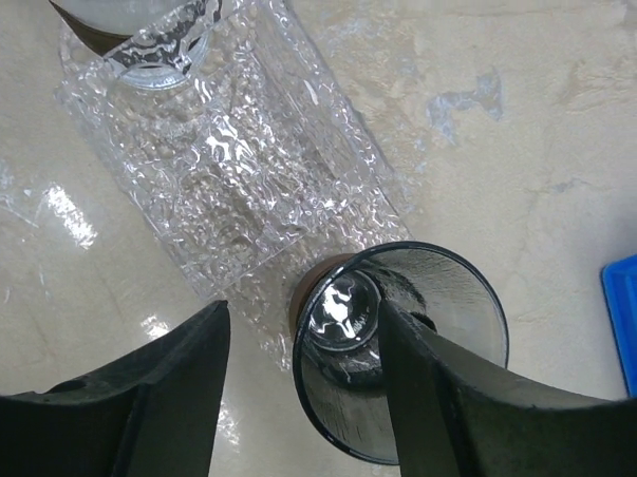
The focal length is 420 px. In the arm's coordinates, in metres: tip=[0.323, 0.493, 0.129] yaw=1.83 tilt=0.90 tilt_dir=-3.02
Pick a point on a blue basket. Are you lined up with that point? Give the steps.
Blue basket: pixel (619, 274)
Going straight down, the gripper lands at: (276, 291)
Offset right in the picture ≈ 0.228 m
Offset up in the picture ≈ 0.010 m
Picture right, in the arm's axes = (cos(yaw), sin(yaw)) = (cos(1.83), sin(1.83)) = (-0.256, 0.967)
Picture up, in the arm's axes = (-sin(yaw), cos(yaw)) = (-0.967, -0.256)
Move = offset right * picture right + offset up * picture up = 0.228 * (-0.256, 0.967) + 0.010 * (-0.967, -0.256) = (-0.068, 0.218) m
Target = tip + move = (0.323, 0.493) + (-0.068, 0.218) = (0.255, 0.711) m
Length of the move = sqrt((-0.068)^2 + 0.218^2) = 0.228 m
Lined up (within 0.02 m)? 0.228 >= 0.02, so no
